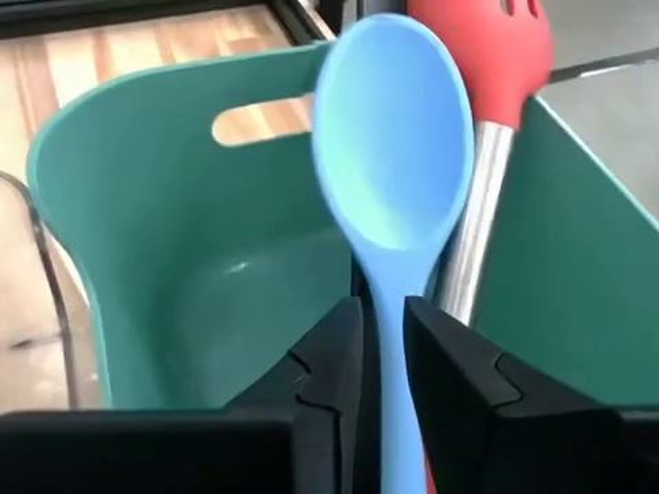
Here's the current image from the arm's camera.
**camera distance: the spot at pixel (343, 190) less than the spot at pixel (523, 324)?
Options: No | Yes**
Yes

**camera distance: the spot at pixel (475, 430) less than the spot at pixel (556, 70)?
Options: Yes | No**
Yes

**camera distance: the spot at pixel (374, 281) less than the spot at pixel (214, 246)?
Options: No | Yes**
Yes

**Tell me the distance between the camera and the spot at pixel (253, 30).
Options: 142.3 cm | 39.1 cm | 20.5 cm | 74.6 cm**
39.1 cm

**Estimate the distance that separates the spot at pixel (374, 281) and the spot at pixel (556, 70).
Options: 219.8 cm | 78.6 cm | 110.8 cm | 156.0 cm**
219.8 cm

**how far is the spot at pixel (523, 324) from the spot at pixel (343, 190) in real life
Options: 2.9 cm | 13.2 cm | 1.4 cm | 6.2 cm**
13.2 cm

